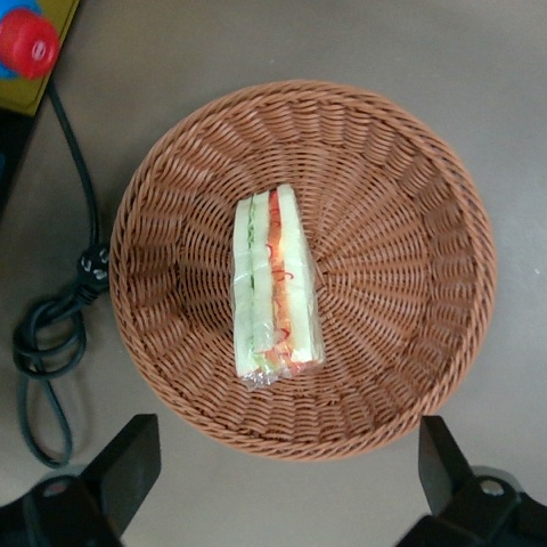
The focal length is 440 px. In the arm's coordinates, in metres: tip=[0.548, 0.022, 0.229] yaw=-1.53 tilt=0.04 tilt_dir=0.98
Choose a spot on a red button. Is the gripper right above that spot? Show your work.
Red button: at (21, 39)
Going straight down, the gripper lands at: (311, 336)
Offset right in the picture: about -0.187 m
Offset up in the picture: about 0.192 m
Picture right, in the arm's axes = (cos(yaw), sin(yaw)) = (cos(-1.53), sin(-1.53)) = (0.041, -0.999)
Picture up, in the arm's axes = (-sin(yaw), cos(yaw)) = (0.999, 0.041)
Move = offset right * picture right + offset up * picture up = -0.187 * (0.041, -0.999) + 0.192 * (0.999, 0.041) = (0.184, 0.195) m
New position = tip + move = (0.548, 0.022) + (0.184, 0.195) = (0.732, 0.217) m
Length of the move = sqrt(0.184^2 + 0.195^2) = 0.268 m
Lined up (within 0.02 m)? 0.268 >= 0.02, so no
